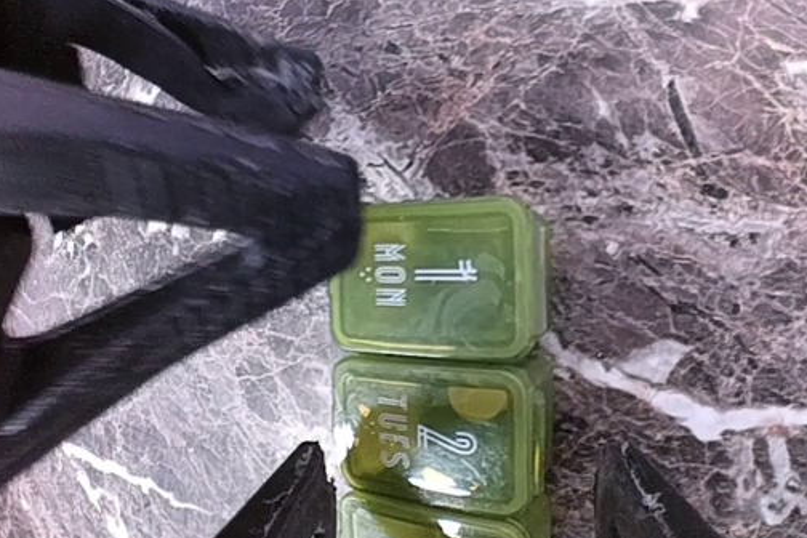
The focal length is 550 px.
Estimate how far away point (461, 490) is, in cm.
8.7
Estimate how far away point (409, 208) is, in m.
0.10
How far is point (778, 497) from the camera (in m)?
0.09
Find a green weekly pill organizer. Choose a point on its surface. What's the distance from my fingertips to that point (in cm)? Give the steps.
Where the fingertips would meet: at (465, 470), depth: about 9.4 cm
Green weekly pill organizer: at (444, 282), depth: about 9.3 cm
Forward = object depth - fingertip depth = 9.3 - 9.4 = -0.1 cm
Right of the fingertips: about -0.4 cm
Down from the fingertips: about -3.6 cm
Distance = sqrt(forward^2 + right^2 + down^2) = sqrt((-0.1)^2 + (-0.4)^2 + (-3.6)^2) = 3.6 cm
